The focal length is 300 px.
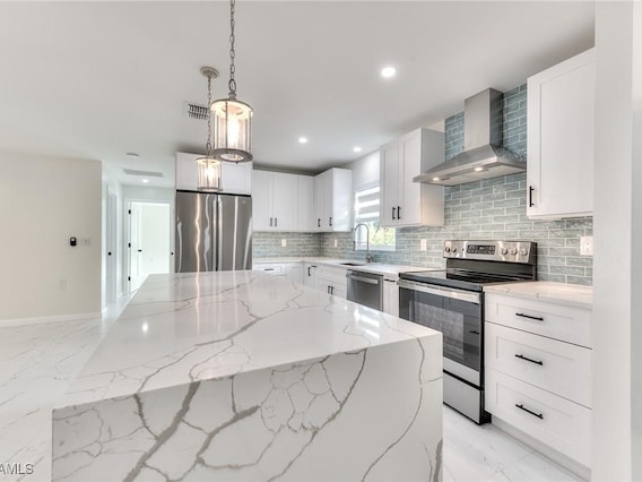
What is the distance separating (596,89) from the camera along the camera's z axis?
1.41 m

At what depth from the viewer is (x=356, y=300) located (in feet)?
10.7

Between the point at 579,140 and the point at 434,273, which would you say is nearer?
the point at 579,140

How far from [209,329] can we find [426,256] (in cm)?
277

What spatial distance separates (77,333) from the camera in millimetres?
3913

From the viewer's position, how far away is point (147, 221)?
26.0ft

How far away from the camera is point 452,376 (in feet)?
7.21

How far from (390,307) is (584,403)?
143 cm

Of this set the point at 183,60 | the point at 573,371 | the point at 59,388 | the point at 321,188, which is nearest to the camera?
the point at 573,371

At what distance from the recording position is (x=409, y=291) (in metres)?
2.55

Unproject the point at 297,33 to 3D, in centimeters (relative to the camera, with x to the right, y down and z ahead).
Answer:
(-14, -122, 177)

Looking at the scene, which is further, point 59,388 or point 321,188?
point 321,188

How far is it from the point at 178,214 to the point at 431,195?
2.90 m

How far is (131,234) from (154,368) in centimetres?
741

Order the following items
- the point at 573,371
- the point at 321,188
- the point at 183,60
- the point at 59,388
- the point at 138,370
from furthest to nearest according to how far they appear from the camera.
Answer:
the point at 321,188 → the point at 59,388 → the point at 183,60 → the point at 573,371 → the point at 138,370

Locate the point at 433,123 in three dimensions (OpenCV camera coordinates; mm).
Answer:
(1149, -1197, 3113)

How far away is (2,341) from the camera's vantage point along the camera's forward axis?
354cm

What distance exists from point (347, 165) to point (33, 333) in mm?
4802

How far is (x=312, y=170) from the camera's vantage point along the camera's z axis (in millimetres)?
5111

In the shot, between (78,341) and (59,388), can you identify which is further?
(78,341)

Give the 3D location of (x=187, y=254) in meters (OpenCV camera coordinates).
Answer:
(-1.63, 0.16, 3.65)

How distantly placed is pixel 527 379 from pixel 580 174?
1253 mm

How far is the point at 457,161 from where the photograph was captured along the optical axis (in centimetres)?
246
